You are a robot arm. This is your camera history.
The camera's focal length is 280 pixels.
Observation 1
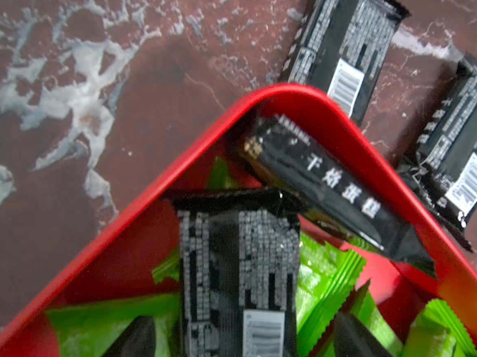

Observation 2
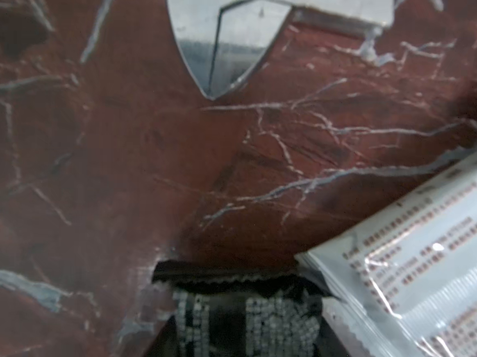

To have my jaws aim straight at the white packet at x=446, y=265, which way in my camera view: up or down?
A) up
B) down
A)
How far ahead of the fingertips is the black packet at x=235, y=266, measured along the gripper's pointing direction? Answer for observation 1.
9 mm.
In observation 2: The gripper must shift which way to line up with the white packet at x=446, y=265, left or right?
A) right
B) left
A)
